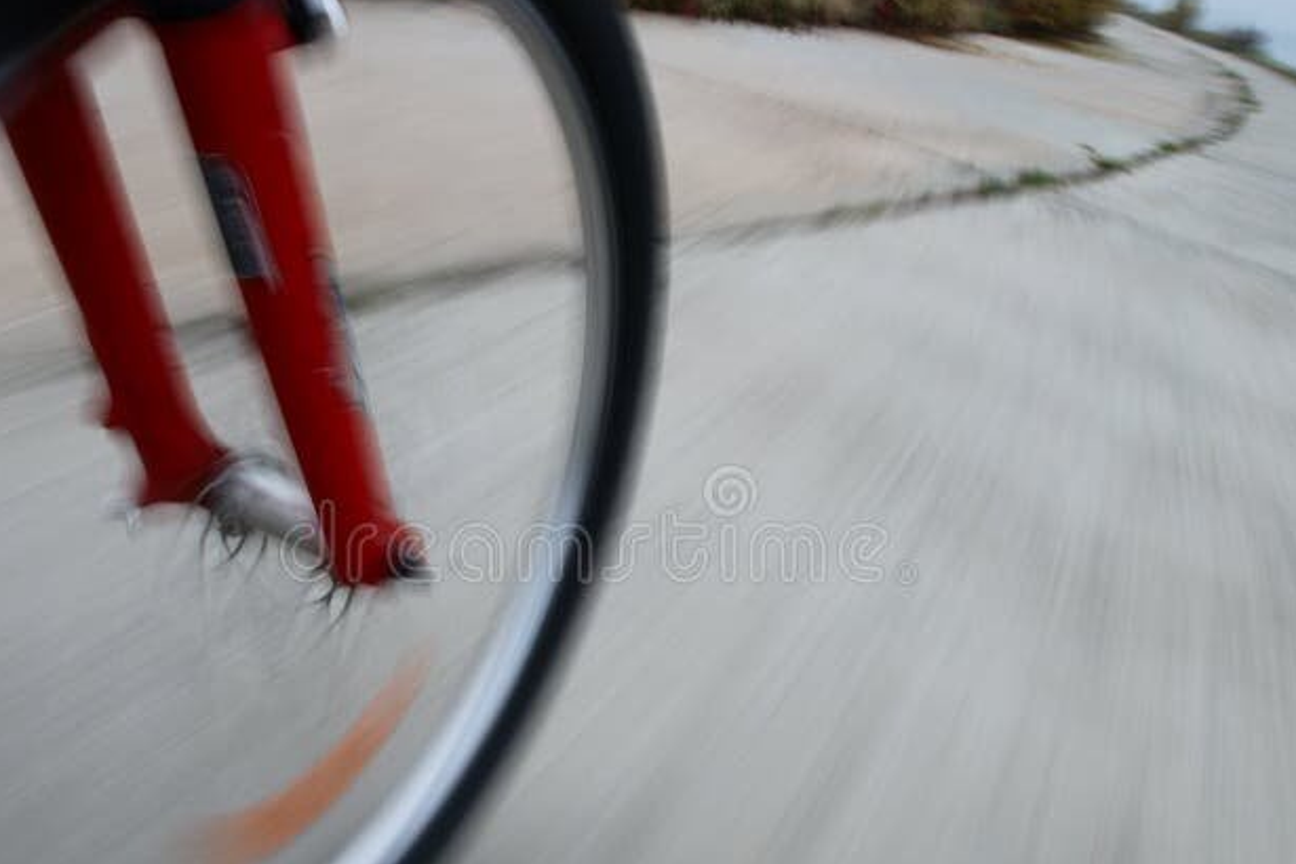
(1) Compare the depth of the surface at <60, 837> and the white sticker on fork at <237, 220>; which is closer to the camera?
(A) the surface at <60, 837>
(B) the white sticker on fork at <237, 220>
Solution: B
(2) Give me the depth of the red fork leg at <285, 272>.
(A) 28.4 inches
(B) 46.4 inches
Solution: A
(3) Tell me: the surface at <376, 841> or the surface at <578, 816>, which is nearer the camera?
(A) the surface at <578, 816>
(B) the surface at <376, 841>
Solution: B
(4) how far away is the surface at <536, 648> from the camera in this shot
(A) 38.8 inches
(B) 27.1 inches
(C) 18.8 inches
(D) 55.7 inches
Solution: A
(5) Give me the direct distance from the white sticker on fork at <237, 220> to the red fork leg at <285, 272>.
(A) 0.7 inches
(B) 0.1 inches
(C) 0.3 inches
(D) 1.5 inches
Solution: D
(6) what is distance between the surface at <376, 841> and the surface at <60, 837>
(A) 16.6 inches
(B) 3.5 inches
(C) 7.7 inches
Solution: C
